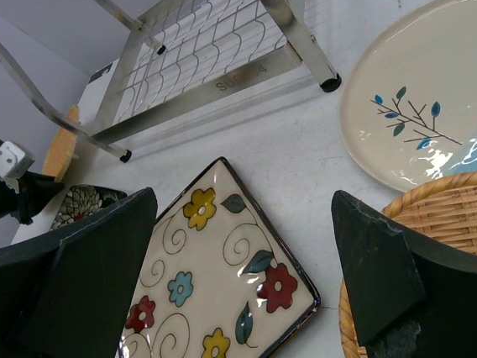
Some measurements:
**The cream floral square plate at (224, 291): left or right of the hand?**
Left.

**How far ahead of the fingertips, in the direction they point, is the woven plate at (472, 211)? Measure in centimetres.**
2.6 centimeters.

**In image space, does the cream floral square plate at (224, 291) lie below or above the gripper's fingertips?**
Below.

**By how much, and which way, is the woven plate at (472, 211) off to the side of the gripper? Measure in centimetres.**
14.3 centimeters right.

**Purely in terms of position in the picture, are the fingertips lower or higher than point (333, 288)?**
Higher.

